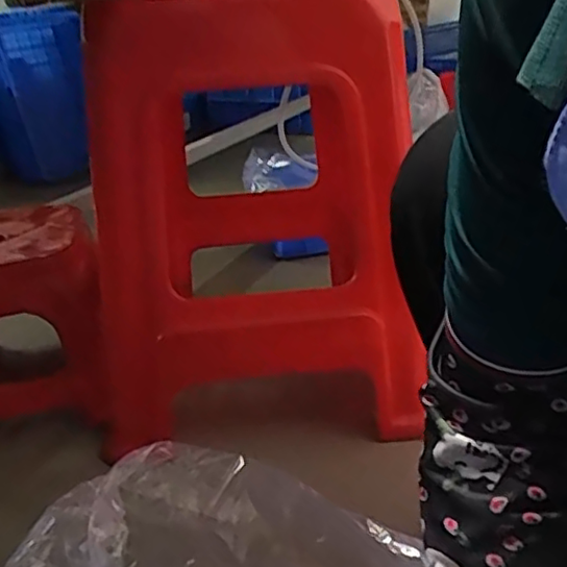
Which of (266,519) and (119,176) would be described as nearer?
(266,519)

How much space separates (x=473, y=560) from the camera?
301mm

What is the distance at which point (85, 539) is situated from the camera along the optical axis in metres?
0.395

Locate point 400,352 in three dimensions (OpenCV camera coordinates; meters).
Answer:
(0.130, 0.077, 0.725)

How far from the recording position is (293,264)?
3.843ft

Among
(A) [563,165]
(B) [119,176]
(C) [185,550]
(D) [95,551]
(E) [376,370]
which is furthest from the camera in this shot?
(E) [376,370]

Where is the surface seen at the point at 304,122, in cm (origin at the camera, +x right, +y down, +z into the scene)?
(6.4, -48.0, 197.2)

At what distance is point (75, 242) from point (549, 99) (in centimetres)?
68.2

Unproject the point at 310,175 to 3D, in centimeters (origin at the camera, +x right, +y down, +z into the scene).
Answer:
(5.0, -20.4, 124.8)

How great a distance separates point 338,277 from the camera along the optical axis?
3.626 feet

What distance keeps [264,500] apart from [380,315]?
28.7 cm

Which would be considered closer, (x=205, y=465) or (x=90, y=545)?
(x=90, y=545)

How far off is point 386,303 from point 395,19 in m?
0.283

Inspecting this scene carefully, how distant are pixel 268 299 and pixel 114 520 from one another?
0.331 m

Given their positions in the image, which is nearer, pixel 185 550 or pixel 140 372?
pixel 185 550

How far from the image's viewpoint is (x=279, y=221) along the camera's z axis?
1.034 metres

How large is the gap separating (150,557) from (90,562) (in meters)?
0.080

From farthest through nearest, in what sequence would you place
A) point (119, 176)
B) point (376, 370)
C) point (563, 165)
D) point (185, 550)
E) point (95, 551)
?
point (376, 370)
point (119, 176)
point (185, 550)
point (95, 551)
point (563, 165)

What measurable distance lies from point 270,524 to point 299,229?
0.637 meters

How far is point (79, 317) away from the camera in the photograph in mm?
797

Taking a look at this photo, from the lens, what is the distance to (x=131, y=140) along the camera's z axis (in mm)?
617

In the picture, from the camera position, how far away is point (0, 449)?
771 millimetres

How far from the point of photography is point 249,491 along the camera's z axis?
1.569 ft
